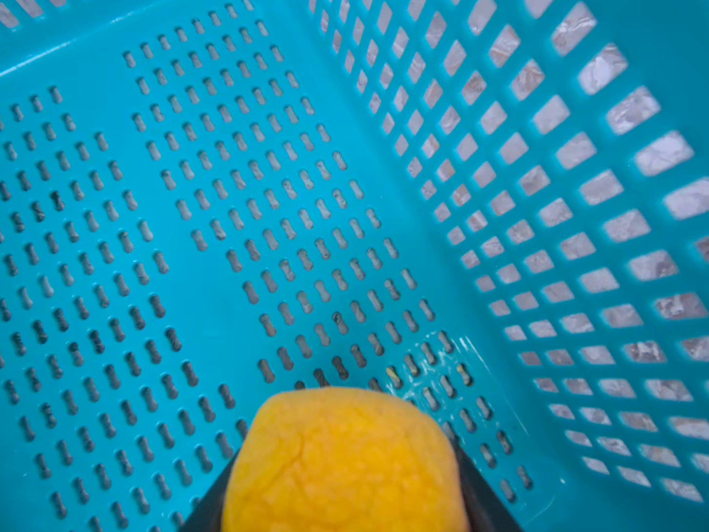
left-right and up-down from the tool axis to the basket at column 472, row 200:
right by 5 centimeters, up by 6 centimeters
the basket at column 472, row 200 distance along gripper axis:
5 centimeters
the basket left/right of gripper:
right
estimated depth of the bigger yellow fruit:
6 centimeters
